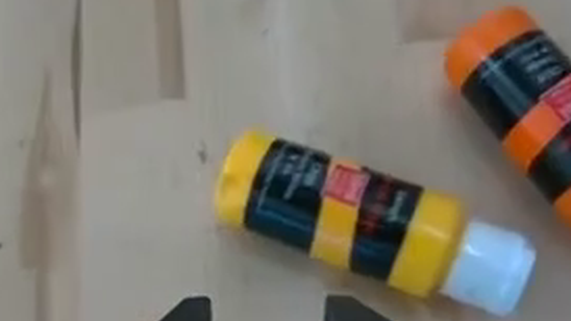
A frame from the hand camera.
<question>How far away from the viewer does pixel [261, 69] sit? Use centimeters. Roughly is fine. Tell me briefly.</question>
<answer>Estimated at 27 cm.</answer>
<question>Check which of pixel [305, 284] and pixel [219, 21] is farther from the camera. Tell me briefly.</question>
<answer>My answer is pixel [219, 21].</answer>
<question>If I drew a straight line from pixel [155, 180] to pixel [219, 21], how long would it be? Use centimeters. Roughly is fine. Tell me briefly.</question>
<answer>My estimate is 7 cm.</answer>
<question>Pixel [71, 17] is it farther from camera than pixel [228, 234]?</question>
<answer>Yes</answer>
